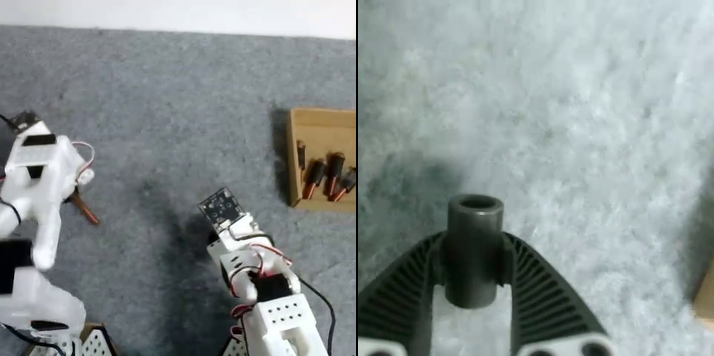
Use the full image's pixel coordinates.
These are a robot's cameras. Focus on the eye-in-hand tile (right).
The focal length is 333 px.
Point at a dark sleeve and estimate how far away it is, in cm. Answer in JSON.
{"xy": [474, 237], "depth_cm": 10.7}
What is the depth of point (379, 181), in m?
0.14
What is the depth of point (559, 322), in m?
0.08
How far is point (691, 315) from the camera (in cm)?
15.9
